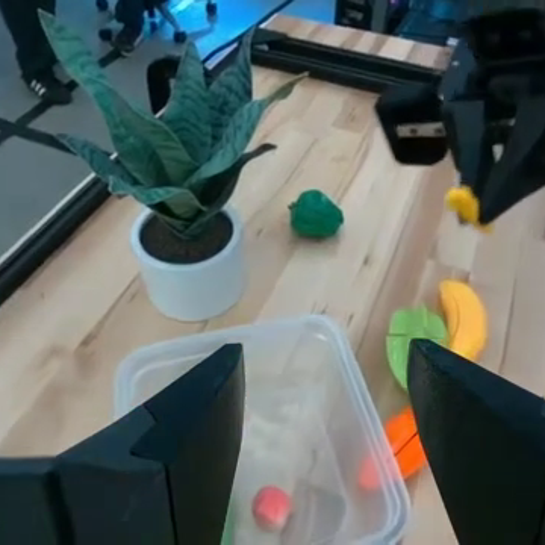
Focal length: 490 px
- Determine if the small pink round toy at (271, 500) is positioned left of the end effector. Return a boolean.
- True
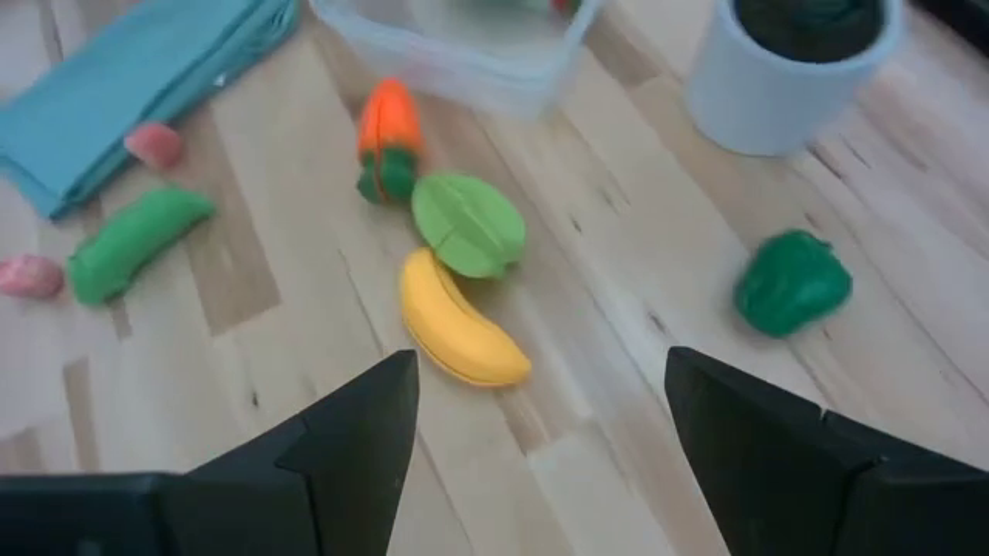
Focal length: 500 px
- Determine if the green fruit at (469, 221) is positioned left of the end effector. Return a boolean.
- True
